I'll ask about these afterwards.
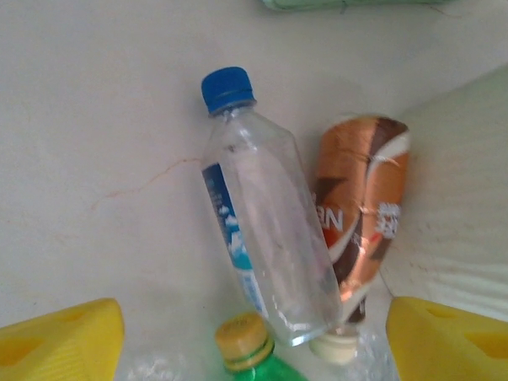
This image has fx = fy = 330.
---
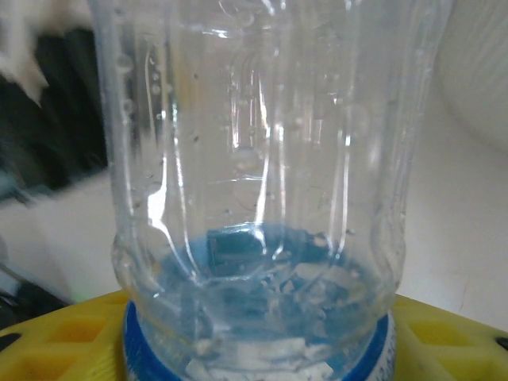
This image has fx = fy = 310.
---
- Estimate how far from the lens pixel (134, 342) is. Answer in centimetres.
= 7.6
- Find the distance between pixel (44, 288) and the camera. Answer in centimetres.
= 43.6
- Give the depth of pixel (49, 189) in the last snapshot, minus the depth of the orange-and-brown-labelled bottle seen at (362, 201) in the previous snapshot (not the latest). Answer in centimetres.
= -6.6
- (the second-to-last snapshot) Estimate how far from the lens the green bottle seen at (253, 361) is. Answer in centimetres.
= 18.1
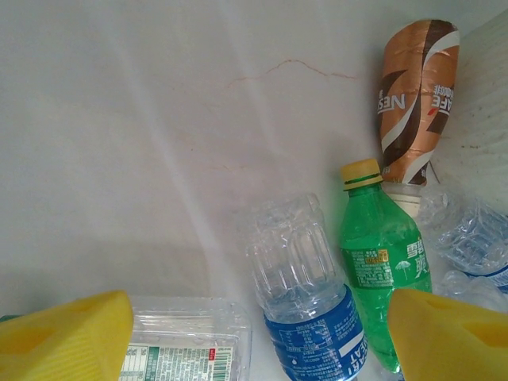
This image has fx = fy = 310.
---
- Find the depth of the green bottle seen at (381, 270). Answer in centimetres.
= 22.2
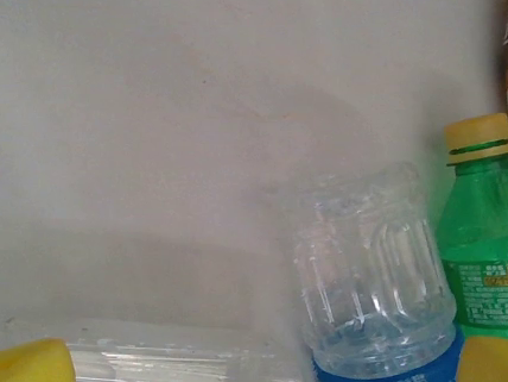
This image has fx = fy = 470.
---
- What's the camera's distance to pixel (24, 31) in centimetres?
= 18.2
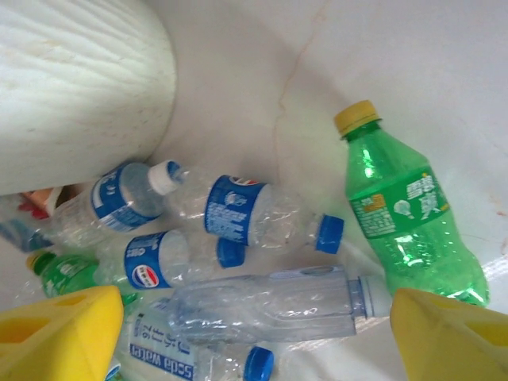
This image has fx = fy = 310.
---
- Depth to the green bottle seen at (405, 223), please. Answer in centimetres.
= 19.9
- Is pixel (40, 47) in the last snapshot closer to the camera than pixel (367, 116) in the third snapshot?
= yes
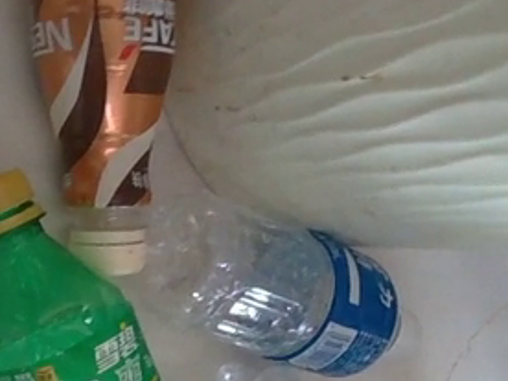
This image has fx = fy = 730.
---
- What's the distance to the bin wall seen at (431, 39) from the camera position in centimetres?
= 23.4
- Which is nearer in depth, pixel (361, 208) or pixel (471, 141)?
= pixel (471, 141)
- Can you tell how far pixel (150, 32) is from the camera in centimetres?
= 28.1
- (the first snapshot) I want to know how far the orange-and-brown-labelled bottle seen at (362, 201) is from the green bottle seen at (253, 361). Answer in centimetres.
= 11.3
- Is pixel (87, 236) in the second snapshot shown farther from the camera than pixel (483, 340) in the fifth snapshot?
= yes
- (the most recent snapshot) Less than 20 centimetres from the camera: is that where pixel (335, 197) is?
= no
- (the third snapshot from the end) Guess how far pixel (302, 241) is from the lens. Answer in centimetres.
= 17.9
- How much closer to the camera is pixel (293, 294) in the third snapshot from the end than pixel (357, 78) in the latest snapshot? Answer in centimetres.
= 4.1
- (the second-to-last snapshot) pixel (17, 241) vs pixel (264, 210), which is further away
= pixel (17, 241)
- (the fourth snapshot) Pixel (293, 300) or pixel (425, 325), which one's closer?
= pixel (425, 325)
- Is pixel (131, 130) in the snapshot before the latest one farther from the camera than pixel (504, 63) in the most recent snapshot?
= yes
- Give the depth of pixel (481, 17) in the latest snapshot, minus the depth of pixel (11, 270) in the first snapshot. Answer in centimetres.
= 4.3
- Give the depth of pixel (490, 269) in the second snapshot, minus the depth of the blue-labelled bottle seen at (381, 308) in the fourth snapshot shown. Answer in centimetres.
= 14.0
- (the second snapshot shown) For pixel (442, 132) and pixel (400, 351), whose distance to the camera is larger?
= pixel (442, 132)
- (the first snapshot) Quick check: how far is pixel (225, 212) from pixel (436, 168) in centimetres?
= 13.9
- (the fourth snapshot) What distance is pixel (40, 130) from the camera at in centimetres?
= 18.3
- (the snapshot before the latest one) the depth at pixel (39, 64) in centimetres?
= 19.3
